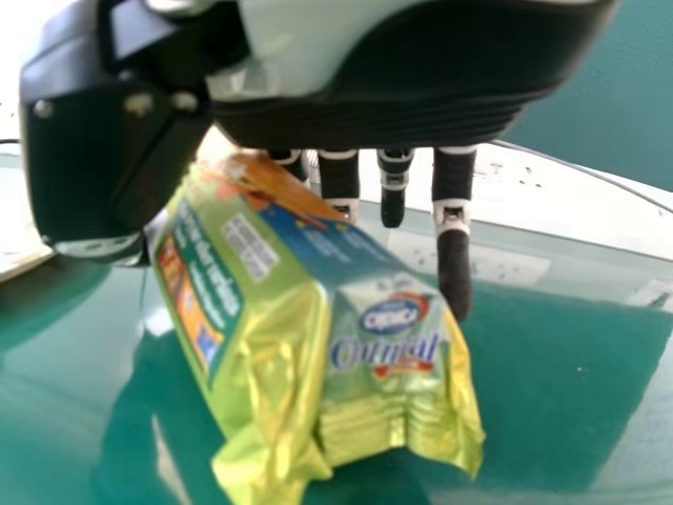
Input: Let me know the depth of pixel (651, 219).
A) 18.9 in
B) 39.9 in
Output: A
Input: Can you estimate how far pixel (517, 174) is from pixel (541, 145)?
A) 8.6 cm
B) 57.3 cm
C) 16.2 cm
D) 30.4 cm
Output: A
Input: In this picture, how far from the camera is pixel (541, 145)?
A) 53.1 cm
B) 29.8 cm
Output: A
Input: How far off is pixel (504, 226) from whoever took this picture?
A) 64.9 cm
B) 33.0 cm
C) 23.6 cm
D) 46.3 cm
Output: D
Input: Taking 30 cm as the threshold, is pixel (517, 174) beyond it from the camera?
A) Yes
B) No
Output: A
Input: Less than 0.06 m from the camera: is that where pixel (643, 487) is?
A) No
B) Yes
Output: A
